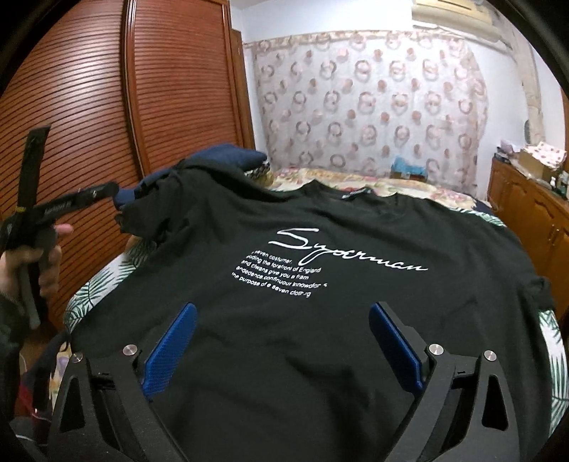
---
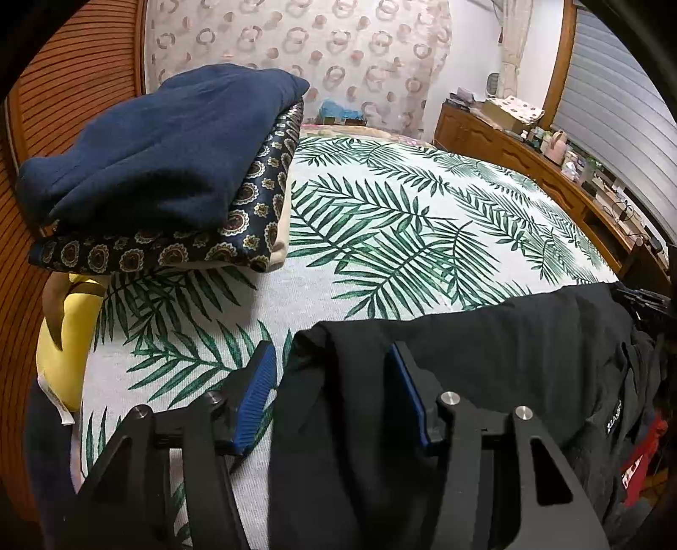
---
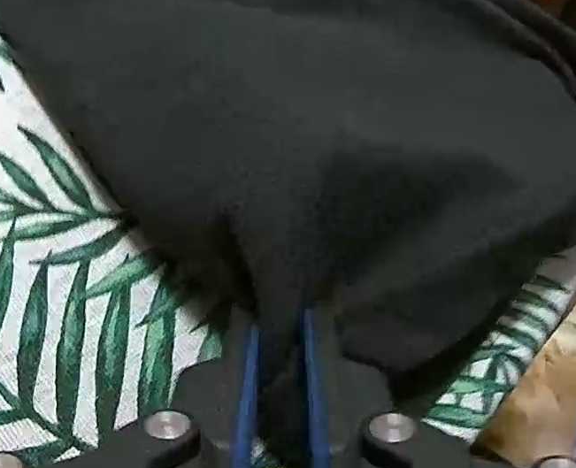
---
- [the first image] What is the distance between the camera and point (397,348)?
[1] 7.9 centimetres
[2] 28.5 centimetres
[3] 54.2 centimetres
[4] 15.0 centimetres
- 1
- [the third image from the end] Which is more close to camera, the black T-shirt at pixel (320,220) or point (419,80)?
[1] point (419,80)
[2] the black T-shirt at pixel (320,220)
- 2
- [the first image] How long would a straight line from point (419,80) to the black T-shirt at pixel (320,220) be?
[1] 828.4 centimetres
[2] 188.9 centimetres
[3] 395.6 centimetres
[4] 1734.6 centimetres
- 2
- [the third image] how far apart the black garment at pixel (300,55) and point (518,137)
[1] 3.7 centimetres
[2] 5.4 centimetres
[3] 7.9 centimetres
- 3
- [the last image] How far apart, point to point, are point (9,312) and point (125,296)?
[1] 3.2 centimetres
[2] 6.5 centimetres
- 1
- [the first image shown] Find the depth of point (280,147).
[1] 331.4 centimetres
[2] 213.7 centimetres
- 2
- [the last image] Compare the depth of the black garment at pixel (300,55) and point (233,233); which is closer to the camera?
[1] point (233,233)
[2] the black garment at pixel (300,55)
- 1
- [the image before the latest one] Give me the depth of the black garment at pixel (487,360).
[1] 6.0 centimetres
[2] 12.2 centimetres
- 2
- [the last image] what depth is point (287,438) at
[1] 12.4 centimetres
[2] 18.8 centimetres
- 1
